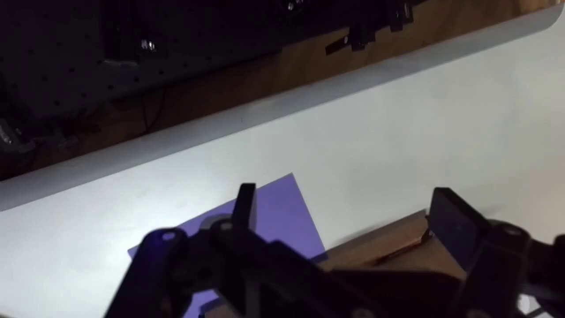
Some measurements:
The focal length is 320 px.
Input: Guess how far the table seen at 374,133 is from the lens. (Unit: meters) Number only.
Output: 0.520
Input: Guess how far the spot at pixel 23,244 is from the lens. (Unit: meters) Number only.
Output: 0.417
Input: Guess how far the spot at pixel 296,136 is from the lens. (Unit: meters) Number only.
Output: 0.488
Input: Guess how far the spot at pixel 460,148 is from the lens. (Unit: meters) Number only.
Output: 0.568
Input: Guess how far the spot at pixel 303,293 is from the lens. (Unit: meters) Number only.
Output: 0.078
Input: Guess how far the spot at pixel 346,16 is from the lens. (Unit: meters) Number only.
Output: 0.465
